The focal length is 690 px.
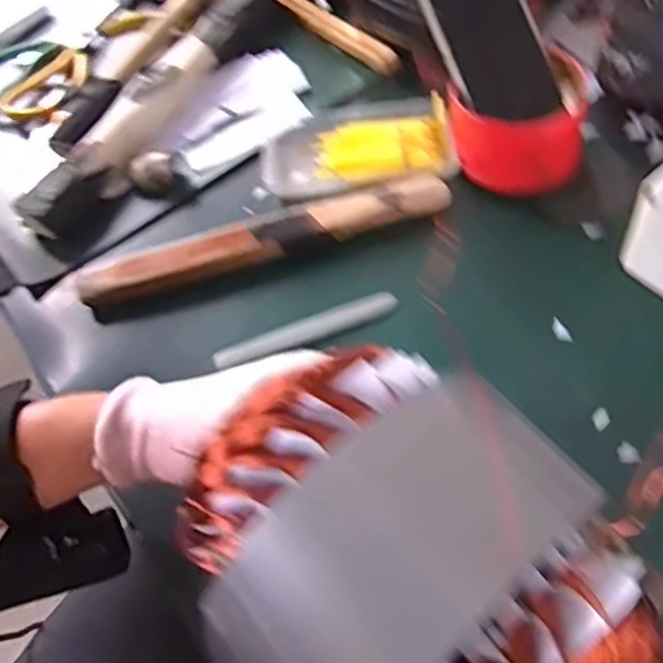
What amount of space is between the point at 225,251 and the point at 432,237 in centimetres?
15.8

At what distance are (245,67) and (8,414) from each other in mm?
391

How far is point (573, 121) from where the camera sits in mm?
494

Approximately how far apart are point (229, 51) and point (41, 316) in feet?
0.957

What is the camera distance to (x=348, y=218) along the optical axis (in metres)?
0.526

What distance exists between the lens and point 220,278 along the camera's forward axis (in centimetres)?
52.3

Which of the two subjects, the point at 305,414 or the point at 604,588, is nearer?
the point at 604,588

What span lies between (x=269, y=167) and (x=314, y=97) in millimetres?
94

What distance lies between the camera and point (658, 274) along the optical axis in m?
0.461

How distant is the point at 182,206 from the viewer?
0.574m

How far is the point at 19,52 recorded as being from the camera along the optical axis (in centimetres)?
68.0

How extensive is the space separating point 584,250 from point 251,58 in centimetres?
35.1

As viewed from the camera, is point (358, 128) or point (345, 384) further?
point (358, 128)

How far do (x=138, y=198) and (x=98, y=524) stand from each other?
273mm

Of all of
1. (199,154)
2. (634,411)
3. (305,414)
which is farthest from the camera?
(199,154)

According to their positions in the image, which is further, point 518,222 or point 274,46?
point 274,46

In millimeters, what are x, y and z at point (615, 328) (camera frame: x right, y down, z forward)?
(207, -2, 493)

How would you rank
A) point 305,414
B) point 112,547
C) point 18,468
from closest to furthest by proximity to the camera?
point 305,414 → point 18,468 → point 112,547

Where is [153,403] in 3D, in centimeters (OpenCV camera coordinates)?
(-9.0, 3.5, 36.9)

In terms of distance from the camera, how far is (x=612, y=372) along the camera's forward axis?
1.595ft

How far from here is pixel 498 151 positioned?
502 mm

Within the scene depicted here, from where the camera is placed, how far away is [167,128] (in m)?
0.605

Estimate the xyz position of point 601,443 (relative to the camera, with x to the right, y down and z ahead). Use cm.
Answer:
(18.6, 7.6, 47.2)
